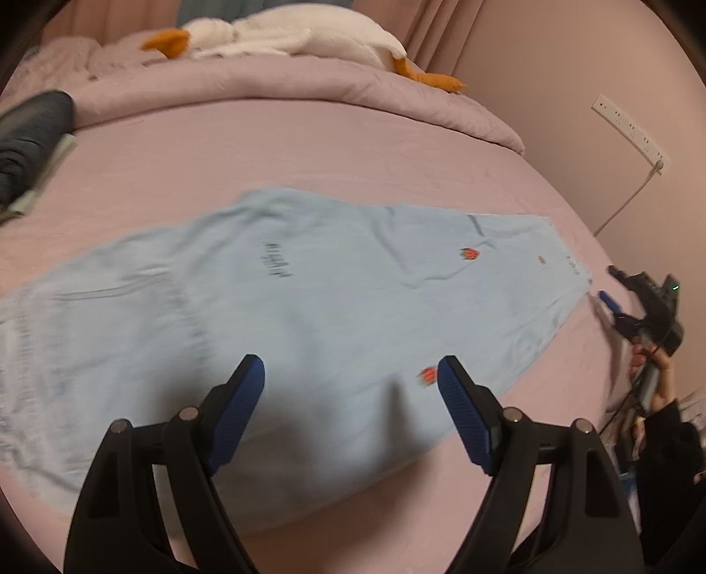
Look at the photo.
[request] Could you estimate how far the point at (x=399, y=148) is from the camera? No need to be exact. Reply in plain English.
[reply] About 0.37 m.
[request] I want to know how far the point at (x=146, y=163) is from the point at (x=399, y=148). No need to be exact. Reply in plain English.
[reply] ~0.35 m
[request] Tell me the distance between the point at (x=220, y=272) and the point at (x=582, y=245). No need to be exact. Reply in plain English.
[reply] Close to 0.67 m.
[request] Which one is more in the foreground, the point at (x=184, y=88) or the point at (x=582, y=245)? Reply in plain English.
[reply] The point at (x=184, y=88) is closer to the camera.
